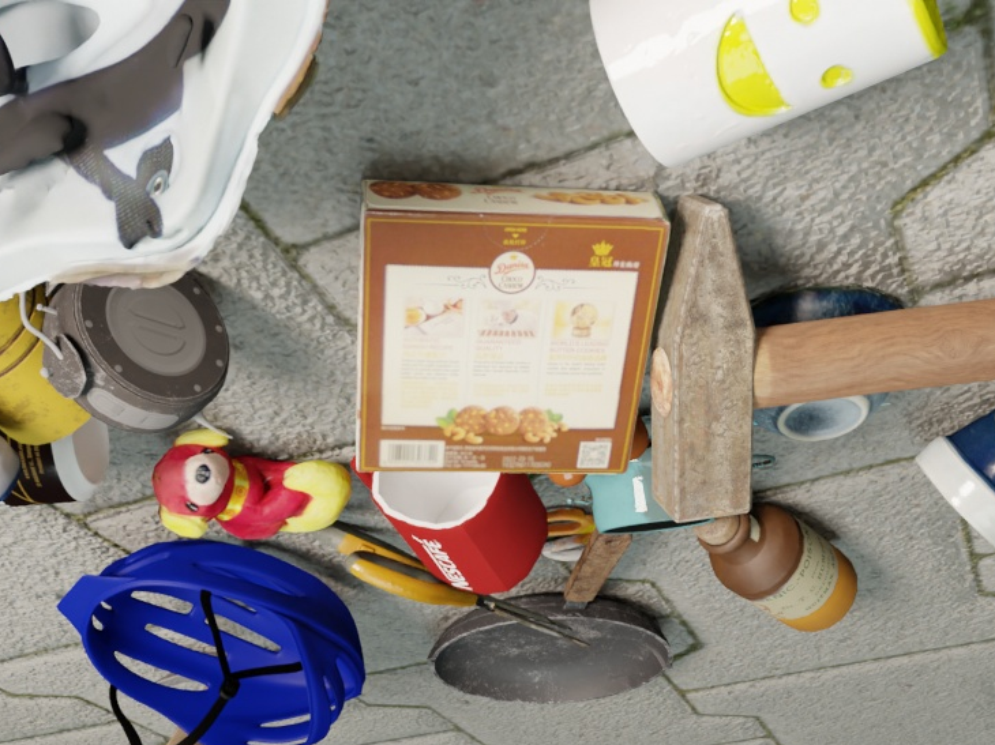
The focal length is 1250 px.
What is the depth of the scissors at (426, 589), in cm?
88.4
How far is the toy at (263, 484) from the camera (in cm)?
80.4
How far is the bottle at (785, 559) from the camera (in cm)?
87.7
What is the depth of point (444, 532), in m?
0.754
